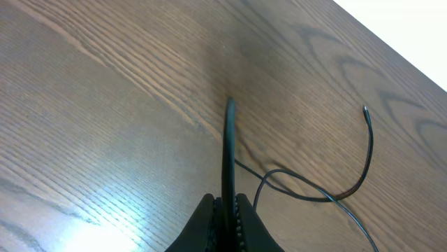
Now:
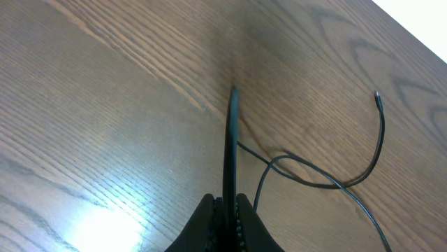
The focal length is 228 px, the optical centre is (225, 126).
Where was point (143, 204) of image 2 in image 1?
[136, 220]
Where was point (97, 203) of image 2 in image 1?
[89, 220]
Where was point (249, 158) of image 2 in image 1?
[243, 173]
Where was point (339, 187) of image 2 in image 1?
[331, 200]
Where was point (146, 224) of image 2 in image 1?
[139, 241]
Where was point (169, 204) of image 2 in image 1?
[162, 220]
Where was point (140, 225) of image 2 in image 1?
[133, 243]
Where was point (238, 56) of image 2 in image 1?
[230, 73]
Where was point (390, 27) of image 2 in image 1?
[374, 44]
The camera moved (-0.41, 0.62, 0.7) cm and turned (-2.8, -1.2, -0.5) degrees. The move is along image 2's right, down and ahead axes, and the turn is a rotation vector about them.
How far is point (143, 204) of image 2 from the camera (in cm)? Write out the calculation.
In image 1: (136, 220)
Lens distortion: small
Without the rotation = (136, 220) rotated by (2.8, 1.2, 0.5) degrees = (142, 206)
Parallax in y = 206 − 204 = 2 px, too small to triangulate
Depth ≈ 31.3 cm
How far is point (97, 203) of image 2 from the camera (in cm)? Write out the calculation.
In image 1: (89, 220)
Lens distortion: small
Without the rotation = (89, 220) rotated by (2.8, 1.2, 0.5) degrees = (97, 205)
Parallax in y = 205 − 203 = 2 px, too small to triangulate
Depth ≈ 30.2 cm
